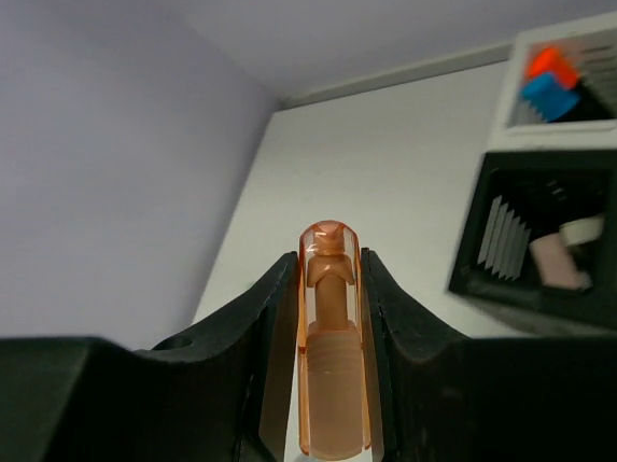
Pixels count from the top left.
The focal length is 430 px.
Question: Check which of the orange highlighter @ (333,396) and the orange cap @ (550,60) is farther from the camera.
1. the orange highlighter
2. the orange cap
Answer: 2

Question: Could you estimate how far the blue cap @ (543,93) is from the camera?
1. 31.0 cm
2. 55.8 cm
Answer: 1

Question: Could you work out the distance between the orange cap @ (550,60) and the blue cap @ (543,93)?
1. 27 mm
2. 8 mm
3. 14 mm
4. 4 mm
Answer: 1

